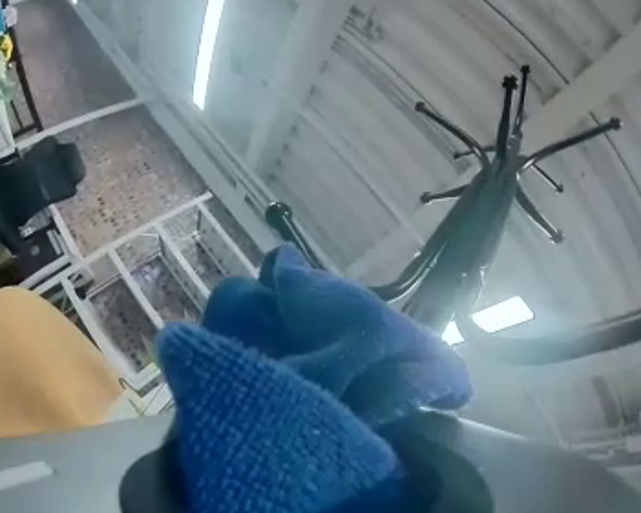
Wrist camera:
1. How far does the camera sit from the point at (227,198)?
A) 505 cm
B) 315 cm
B
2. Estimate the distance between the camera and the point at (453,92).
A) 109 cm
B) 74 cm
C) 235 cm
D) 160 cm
D
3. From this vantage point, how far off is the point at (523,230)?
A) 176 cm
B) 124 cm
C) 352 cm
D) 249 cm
A
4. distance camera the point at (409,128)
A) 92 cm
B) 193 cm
B
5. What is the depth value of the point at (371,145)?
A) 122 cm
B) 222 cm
B
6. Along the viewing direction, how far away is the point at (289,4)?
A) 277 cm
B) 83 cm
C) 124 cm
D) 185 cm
D
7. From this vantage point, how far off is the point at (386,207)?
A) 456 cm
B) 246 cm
B
